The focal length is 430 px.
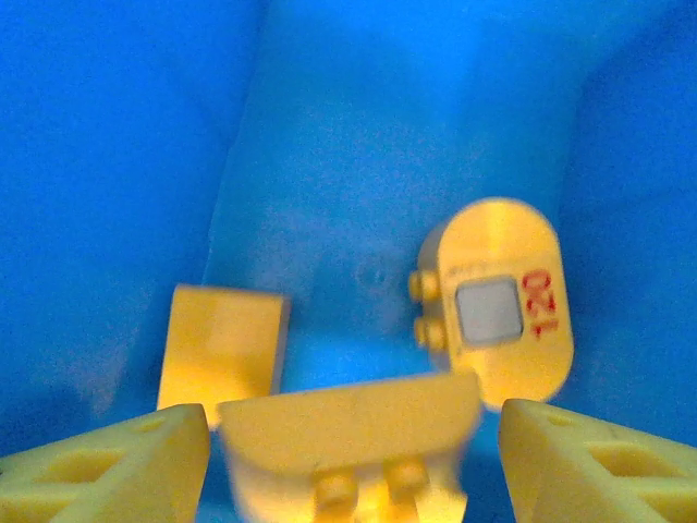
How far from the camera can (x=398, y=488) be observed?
72 mm

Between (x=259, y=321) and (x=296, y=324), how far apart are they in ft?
0.106

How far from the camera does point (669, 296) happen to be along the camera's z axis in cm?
9.9

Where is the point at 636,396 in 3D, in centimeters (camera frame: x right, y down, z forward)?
(7.0, 3.3, 10.2)

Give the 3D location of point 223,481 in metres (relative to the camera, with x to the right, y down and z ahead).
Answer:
(-0.045, 0.077, 0.149)

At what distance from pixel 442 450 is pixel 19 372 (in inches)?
3.02

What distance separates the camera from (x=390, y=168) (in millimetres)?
159

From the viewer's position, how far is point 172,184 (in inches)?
4.63

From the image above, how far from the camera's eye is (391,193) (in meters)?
0.158

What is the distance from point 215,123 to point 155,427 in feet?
0.311

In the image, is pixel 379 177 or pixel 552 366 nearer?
pixel 552 366

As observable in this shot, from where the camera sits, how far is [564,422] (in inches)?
3.09

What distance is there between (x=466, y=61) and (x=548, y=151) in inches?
1.83

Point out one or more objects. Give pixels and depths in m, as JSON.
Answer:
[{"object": "blurred orange-yellow brick", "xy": [349, 430], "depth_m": 0.073}]

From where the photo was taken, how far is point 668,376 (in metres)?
0.096

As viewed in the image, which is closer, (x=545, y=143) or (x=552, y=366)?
(x=552, y=366)

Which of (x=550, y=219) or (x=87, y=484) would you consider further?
(x=550, y=219)

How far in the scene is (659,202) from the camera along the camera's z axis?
0.107 m
